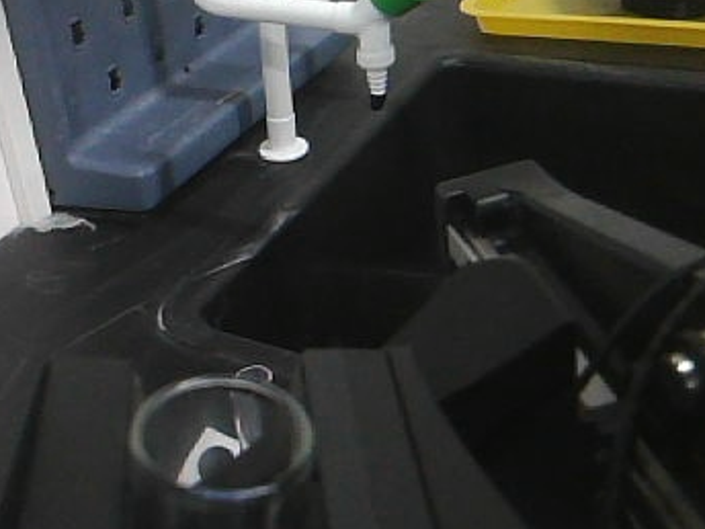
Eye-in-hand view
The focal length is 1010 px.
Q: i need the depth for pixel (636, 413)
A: roughly 19.1 centimeters
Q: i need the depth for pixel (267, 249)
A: roughly 79.0 centimeters
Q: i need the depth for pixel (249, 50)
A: roughly 99.2 centimeters
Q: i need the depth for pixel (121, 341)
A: roughly 69.0 centimeters
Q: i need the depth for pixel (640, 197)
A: roughly 104.9 centimeters
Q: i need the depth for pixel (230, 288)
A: roughly 74.7 centimeters
